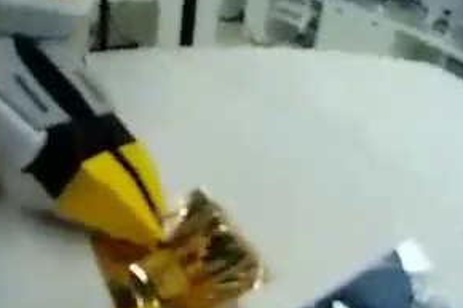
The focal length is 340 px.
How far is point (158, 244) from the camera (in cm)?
15.2
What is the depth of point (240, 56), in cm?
45.6
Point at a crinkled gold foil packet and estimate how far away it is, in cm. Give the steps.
Pixel: (206, 265)
Endpoints: (111, 292), (240, 233)
Size in pixels = √((240 - 111)² + (292 - 233)²) = 142 px
Physical size ≈ 6.2 cm
Distance from the camera = focal length · physical size / size in pixels = 340 · 6.2 / 142 = 14.8 cm
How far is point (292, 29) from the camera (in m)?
3.13
